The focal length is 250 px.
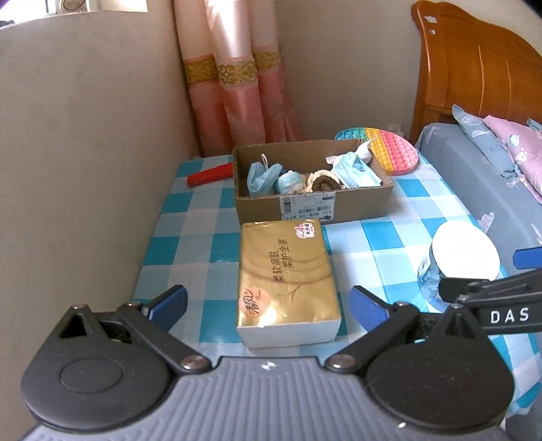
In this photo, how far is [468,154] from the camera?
2.342ft

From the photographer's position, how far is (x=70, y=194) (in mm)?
202

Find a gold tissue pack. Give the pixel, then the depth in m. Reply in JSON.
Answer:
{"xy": [288, 271], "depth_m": 0.245}

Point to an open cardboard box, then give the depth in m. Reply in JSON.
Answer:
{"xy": [356, 207], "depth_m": 0.348}

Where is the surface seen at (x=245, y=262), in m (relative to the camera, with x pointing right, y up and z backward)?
(-0.023, -0.036, -0.258)

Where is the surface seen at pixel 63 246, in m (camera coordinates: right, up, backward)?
(-0.202, -0.019, -0.188)

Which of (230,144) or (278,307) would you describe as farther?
(230,144)

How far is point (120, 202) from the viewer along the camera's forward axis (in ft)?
0.985

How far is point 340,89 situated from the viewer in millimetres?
1029

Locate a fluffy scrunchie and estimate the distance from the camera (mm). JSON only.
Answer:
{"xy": [324, 183], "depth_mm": 379}

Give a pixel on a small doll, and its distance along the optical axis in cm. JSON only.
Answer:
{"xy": [290, 180], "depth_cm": 37.3}

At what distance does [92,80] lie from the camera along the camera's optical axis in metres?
0.214

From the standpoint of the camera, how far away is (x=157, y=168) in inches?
16.41

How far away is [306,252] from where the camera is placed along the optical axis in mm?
260

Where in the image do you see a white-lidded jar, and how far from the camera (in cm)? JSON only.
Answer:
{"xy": [464, 251], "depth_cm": 22.4}

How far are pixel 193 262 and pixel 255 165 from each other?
177 millimetres

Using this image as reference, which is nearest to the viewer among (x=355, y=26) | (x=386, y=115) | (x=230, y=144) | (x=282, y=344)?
(x=282, y=344)

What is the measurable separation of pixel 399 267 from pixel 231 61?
49.3 cm

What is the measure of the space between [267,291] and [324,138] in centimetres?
114.6

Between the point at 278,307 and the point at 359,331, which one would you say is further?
the point at 359,331

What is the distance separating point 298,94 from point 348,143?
79.1 cm

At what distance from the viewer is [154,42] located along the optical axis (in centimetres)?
35.8
